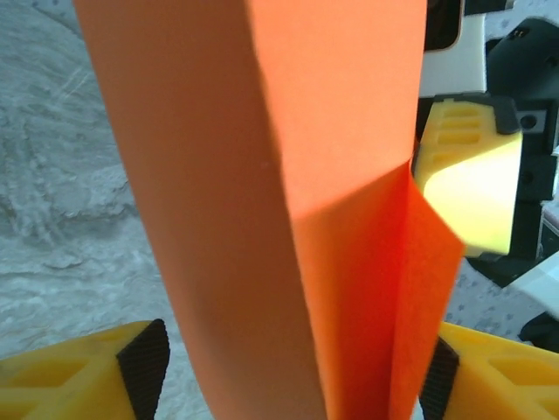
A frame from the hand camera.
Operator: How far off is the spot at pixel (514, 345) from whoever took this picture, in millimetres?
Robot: around 73 mm
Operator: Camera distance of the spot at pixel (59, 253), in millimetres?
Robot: around 360 mm
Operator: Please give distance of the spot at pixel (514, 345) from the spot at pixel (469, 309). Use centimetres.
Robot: around 60.7 cm
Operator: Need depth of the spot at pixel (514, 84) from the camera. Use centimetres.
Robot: around 19.3 cm
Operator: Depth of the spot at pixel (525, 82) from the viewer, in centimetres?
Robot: around 19.1 cm
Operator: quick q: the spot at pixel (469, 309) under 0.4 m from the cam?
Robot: no
